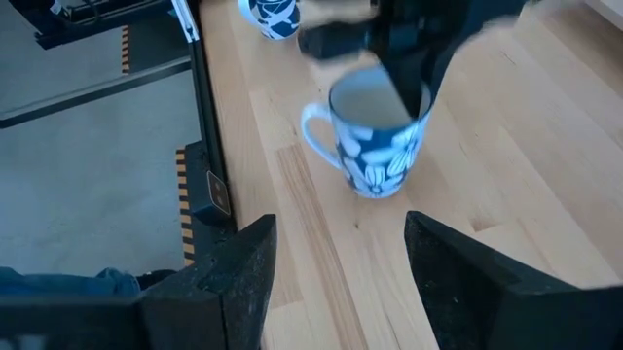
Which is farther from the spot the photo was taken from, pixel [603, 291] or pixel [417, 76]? pixel [417, 76]
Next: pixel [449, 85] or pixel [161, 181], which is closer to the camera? pixel [449, 85]
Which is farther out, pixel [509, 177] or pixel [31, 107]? pixel [31, 107]
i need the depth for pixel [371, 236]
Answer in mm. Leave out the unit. 333
